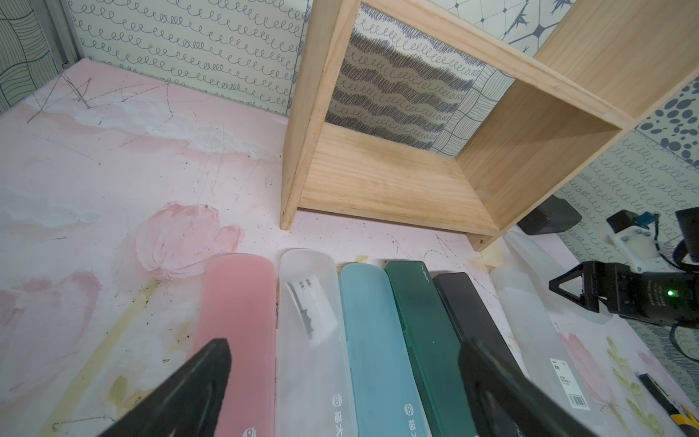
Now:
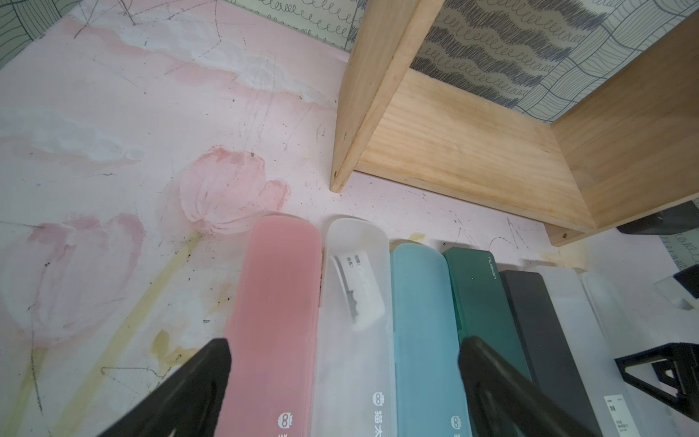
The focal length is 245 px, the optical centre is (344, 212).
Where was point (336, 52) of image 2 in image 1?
[278, 118]
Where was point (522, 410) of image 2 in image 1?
on the gripper
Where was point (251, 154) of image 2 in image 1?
[205, 206]
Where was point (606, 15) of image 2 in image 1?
[473, 81]
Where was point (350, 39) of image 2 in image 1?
[289, 107]
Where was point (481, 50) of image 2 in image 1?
[394, 108]
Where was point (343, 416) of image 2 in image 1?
[306, 423]
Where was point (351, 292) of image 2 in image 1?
[304, 311]
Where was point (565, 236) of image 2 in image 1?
[481, 242]
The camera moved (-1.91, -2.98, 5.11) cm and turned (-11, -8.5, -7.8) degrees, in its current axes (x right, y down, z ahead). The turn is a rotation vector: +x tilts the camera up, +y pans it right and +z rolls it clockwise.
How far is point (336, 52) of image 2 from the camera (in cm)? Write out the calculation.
Same point in image 1: (278, 118)
Lens distortion: small, but non-square pixels can throw off triangulation
Estimated depth ≈ 45.4 cm
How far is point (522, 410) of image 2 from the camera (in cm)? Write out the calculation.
Same point in image 1: it moves with the camera, so can't triangulate
Estimated depth ≈ 6.5 cm
